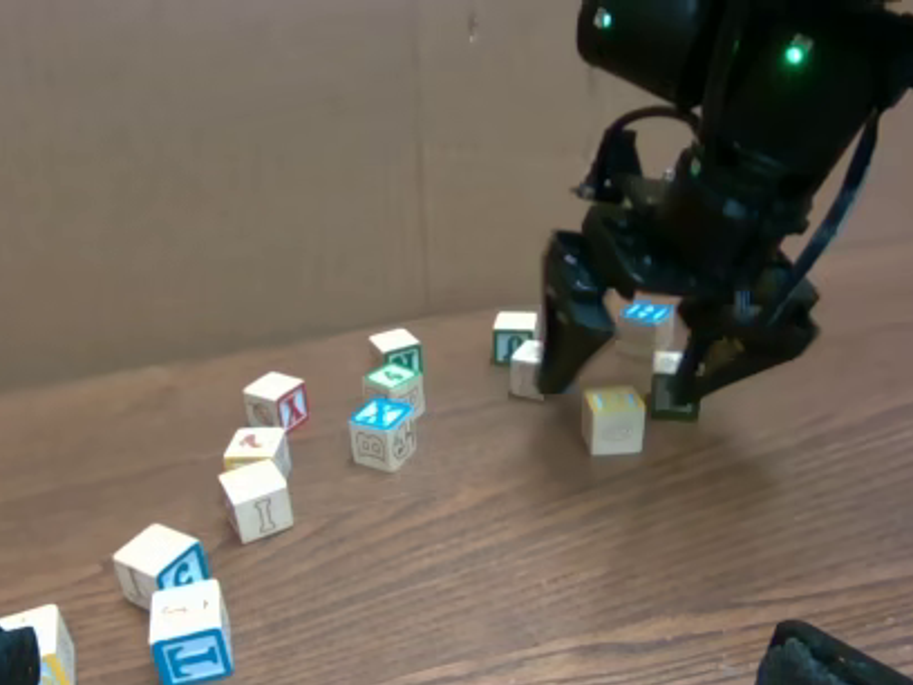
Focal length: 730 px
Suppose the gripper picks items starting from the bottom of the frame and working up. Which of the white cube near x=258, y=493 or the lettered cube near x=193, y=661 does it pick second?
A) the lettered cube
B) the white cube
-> B)
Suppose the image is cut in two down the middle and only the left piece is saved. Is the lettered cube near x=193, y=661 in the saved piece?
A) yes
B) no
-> A)
